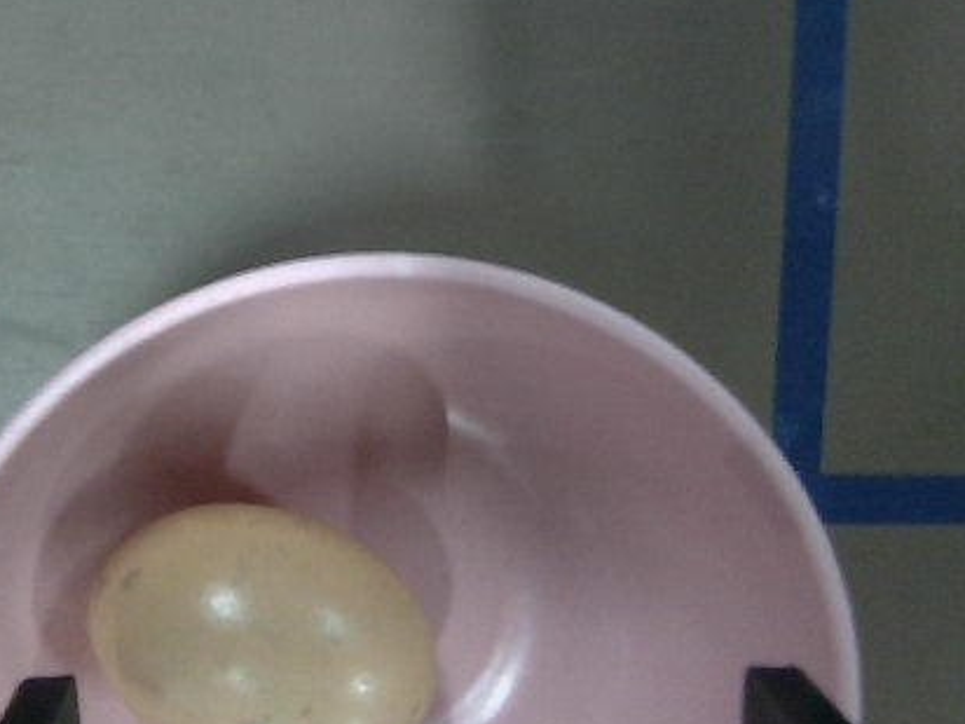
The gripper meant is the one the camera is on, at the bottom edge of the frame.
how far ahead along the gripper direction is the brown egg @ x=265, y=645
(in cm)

1.3 centimetres.

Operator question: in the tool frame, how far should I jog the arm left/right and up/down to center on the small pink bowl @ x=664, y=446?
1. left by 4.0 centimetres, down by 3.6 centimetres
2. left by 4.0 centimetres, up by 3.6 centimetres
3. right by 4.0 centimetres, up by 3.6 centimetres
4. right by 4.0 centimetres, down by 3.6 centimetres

3

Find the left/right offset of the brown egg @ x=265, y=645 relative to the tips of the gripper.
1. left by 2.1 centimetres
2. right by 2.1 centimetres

1

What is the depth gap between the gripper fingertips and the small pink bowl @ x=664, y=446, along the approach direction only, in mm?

7 millimetres.

